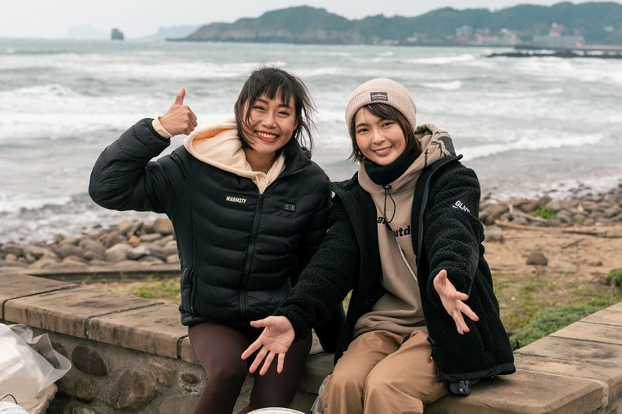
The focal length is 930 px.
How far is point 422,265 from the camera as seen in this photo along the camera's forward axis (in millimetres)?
3104

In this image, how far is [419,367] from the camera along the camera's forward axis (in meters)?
2.88

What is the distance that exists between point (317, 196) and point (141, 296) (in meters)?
4.27

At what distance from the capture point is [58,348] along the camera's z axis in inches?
159

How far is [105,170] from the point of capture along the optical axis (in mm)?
3366

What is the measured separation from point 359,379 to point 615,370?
0.95 metres

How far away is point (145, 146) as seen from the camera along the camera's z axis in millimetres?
3374

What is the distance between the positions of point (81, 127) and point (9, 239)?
47.4ft

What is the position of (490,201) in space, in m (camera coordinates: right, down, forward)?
(2.85, -0.09, 14.75)

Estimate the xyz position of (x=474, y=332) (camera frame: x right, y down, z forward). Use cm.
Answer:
(52, 40, 293)

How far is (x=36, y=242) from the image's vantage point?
12019 mm

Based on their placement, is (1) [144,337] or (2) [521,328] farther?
(2) [521,328]

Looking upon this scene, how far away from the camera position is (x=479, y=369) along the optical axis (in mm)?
2913

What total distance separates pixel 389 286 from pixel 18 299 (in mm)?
1818

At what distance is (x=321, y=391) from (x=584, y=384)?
0.86m

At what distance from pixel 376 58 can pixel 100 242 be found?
232 feet

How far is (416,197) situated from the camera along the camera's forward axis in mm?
3165

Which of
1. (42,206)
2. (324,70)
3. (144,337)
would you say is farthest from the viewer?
(324,70)

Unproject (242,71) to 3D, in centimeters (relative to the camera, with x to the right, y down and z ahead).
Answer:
(-403, -793, 5525)

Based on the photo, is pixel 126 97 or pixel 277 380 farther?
pixel 126 97

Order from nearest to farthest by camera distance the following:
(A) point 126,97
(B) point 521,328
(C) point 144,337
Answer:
(C) point 144,337 < (B) point 521,328 < (A) point 126,97

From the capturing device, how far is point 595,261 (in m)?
9.18

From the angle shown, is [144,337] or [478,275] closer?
[478,275]
